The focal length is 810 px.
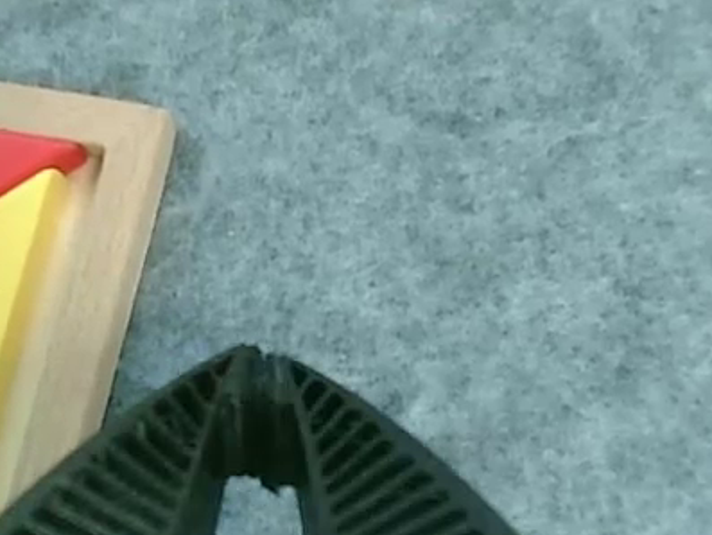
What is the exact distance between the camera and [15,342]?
0.141 metres

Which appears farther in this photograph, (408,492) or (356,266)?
(356,266)

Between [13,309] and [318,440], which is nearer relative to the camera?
[318,440]

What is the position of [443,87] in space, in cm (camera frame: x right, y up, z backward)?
(1.7, 3.5, -15.7)

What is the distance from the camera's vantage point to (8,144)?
0.148 meters

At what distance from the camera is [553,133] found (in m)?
0.155

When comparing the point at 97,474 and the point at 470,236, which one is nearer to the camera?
the point at 97,474

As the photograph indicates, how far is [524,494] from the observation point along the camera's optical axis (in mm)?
141

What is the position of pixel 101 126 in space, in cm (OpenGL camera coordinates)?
(-4.8, 2.7, -15.0)

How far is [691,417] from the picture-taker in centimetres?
14.3

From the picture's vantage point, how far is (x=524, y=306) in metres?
0.148

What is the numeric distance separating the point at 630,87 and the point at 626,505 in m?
0.076

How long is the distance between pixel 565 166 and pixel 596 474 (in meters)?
0.055

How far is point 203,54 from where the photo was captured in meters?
0.160

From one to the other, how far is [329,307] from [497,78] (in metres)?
0.056

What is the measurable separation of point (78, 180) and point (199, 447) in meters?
0.069

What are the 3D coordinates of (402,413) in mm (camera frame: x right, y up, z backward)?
(8, -26, -144)

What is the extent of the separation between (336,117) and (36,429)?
7.9cm

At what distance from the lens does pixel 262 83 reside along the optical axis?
0.520 feet

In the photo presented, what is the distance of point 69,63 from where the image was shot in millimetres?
161

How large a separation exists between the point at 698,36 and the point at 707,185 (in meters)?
0.030
